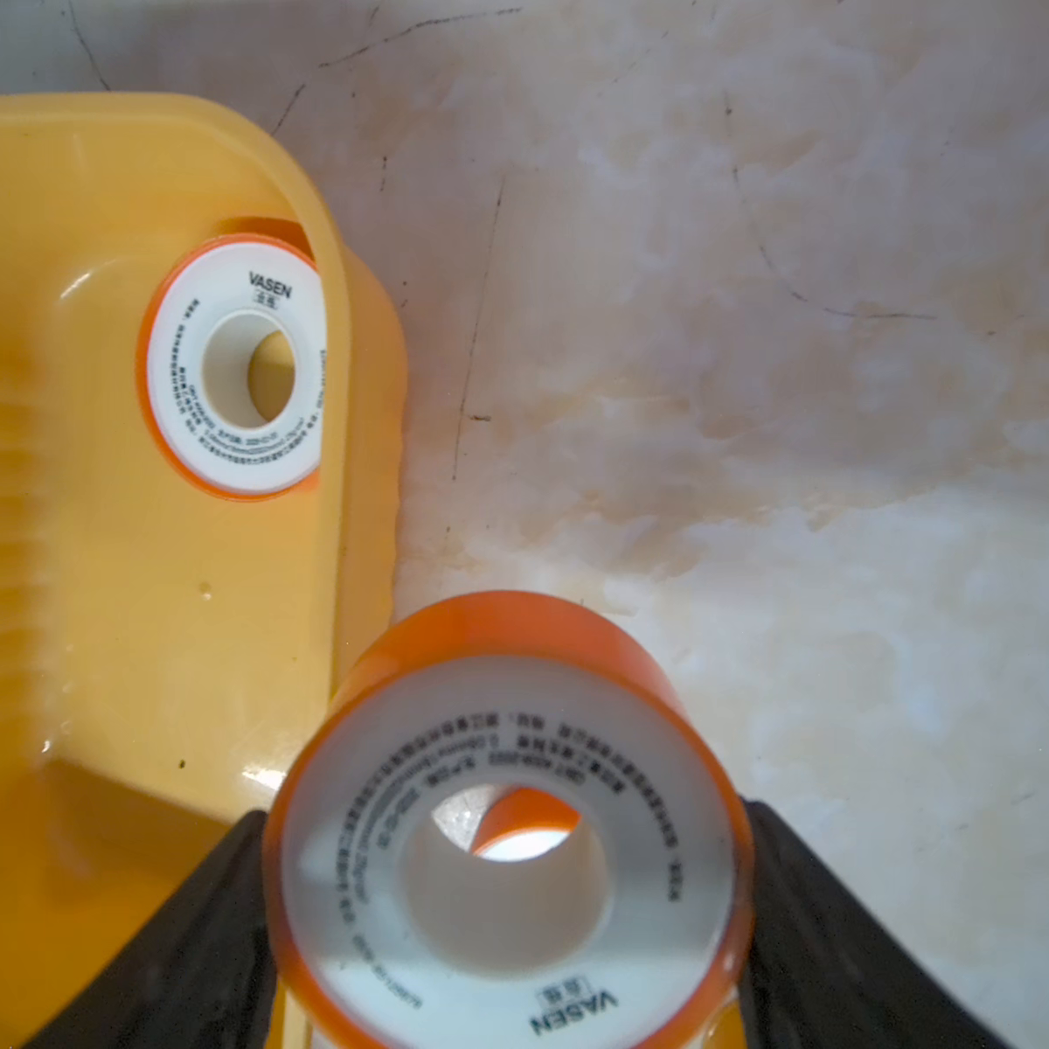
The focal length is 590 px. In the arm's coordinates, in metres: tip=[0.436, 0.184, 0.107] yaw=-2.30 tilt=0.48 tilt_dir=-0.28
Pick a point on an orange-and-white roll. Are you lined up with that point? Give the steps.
Orange-and-white roll: at (587, 945)
Where the gripper would land: (506, 842)
Error right in the picture: about 0.014 m
Error up in the picture: about -0.001 m
Picture right, in the arm's axes = (cos(yaw), sin(yaw)) = (cos(-2.30), sin(-2.30)) = (-0.666, -0.746)
Picture up, in the arm's axes = (-sin(yaw), cos(yaw)) = (0.746, -0.666)
Move = error right * picture right + error up * picture up = 0.014 * (-0.666, -0.746) + (-0.001) * (0.746, -0.666) = (-0.010, -0.010) m
Goal = tip + move = (0.436, 0.184) + (-0.010, -0.010) = (0.426, 0.174) m
Length of the move = sqrt((-0.010)^2 + (-0.010)^2) = 0.014 m
Lined up (within 0.02 m)? 0.014 < 0.02, so yes
